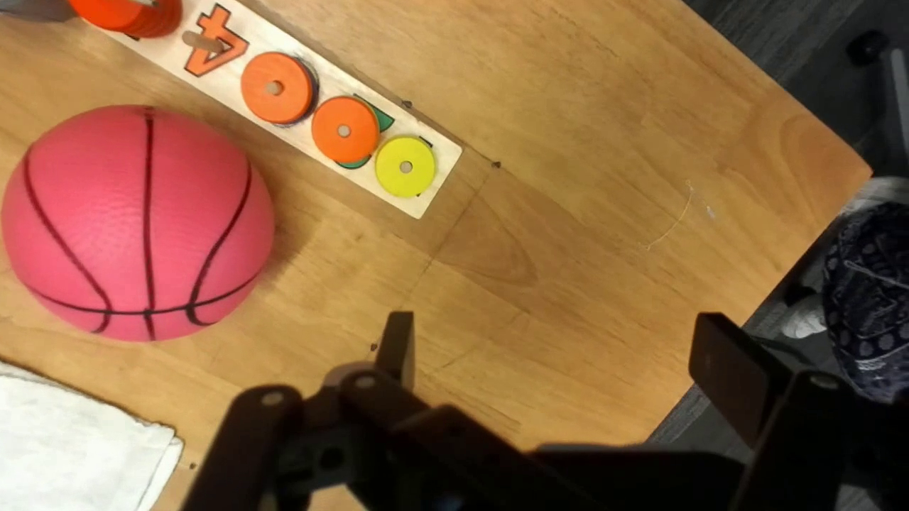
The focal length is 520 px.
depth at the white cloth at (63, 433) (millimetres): 362
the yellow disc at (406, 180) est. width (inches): 1.4
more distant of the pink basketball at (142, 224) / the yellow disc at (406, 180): yellow disc
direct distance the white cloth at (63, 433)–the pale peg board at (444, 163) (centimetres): 32.3
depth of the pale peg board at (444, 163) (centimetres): 32.3
